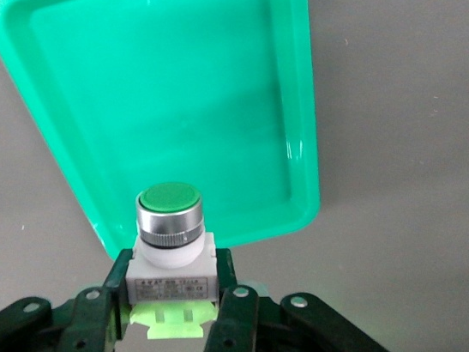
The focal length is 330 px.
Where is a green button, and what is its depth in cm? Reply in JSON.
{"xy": [165, 197], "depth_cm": 14.0}
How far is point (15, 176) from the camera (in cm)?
37.3
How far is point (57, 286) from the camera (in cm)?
47.1
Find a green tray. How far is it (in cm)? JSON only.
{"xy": [157, 62], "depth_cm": 32.0}
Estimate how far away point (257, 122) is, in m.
0.360
